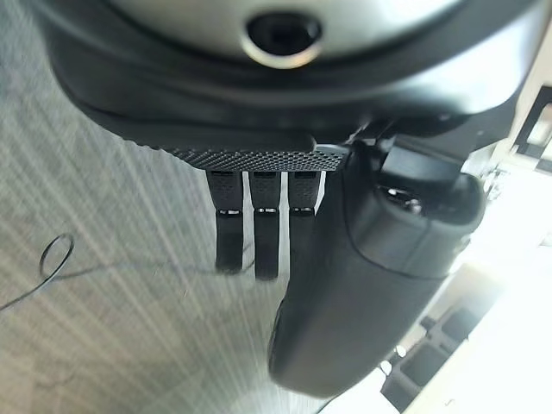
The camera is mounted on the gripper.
In this picture, how far from the camera is the spot at [348, 299]?
=> 2.8 inches
Depth to the spot at [238, 172], please.
=> 5.1 inches
What is the distance between the camera and the spot at [231, 299]?
=> 37.9 inches
Please compare the spot at [207, 235] and the spot at [220, 167] and say which is nearer to the camera.
=> The spot at [220, 167]
